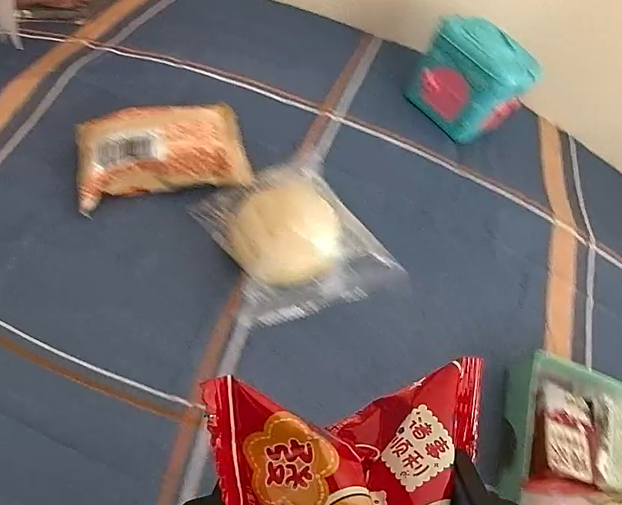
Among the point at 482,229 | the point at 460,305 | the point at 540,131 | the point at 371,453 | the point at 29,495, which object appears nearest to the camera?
the point at 371,453

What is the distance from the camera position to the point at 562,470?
18.6 centimetres

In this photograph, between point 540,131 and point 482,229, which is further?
point 540,131

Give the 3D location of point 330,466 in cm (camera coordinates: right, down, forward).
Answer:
(0.3, 4.2, 8.4)

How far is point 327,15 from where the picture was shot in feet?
1.39

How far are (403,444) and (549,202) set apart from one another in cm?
33.1

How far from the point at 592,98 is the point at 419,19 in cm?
19.7

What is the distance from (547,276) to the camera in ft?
1.01

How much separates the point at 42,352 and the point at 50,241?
64mm

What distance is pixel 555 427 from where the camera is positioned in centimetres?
20.7

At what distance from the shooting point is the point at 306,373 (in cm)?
22.6

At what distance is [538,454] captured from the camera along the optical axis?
0.648 ft

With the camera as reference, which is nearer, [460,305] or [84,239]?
[84,239]

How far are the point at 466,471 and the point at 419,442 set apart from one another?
0.51 inches

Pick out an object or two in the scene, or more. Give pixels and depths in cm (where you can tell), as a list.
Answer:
- red snack packet (348, 488): 8.3 cm
- clear-wrapped round bun (285, 237)
- orange-beige biscuit packet (161, 159): 23.6 cm

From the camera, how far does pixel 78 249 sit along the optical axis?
229mm

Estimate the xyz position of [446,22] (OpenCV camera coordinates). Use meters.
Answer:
(0.099, -0.184, 0.317)

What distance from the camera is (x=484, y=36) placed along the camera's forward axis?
31.6 centimetres
